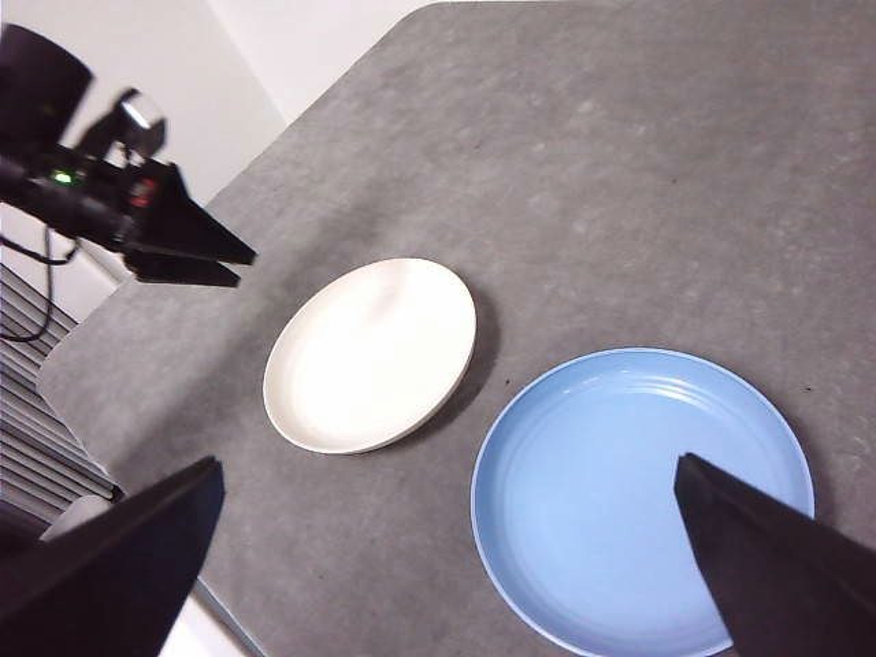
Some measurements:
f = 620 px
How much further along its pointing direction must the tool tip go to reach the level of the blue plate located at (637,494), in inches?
8.6 inches

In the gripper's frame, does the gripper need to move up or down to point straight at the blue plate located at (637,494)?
Down

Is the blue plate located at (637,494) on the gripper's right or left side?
Right

